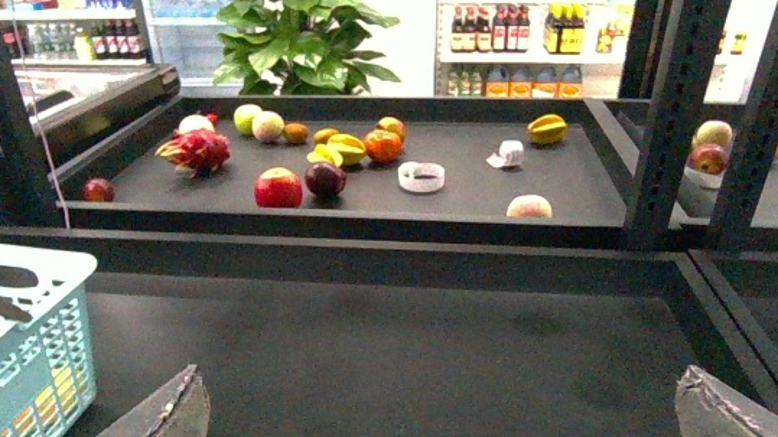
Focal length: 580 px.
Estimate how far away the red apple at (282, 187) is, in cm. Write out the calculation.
Actual size: about 8.5 cm
Endpoints: (254, 187), (300, 187)
Size in the image = 300 - 254 = 46 px
Distance = focal length * actual size / size in the image = 580 * 8.5 / 46 = 107.2 cm
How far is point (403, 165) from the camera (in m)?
1.264
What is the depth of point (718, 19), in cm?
70.1
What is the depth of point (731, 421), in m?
0.084
